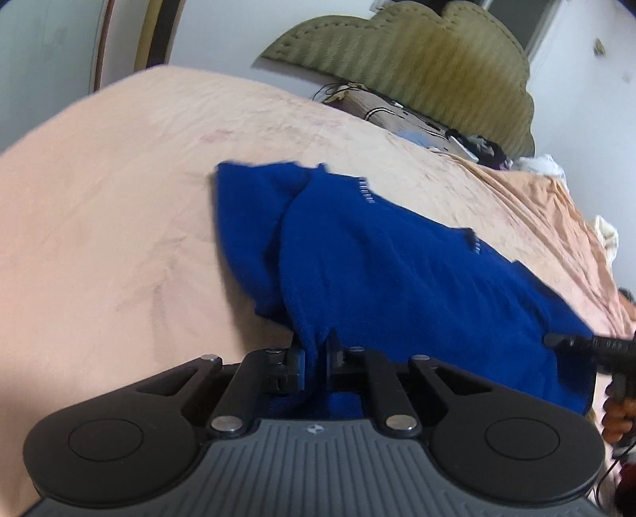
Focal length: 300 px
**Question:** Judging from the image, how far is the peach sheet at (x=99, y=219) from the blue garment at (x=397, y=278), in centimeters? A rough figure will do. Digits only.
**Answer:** 21

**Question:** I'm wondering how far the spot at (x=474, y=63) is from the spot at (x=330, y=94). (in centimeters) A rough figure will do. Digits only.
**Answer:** 86

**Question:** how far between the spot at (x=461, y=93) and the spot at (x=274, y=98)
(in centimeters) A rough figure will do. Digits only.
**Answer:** 136

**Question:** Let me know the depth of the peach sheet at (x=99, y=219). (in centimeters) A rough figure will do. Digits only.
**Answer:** 17

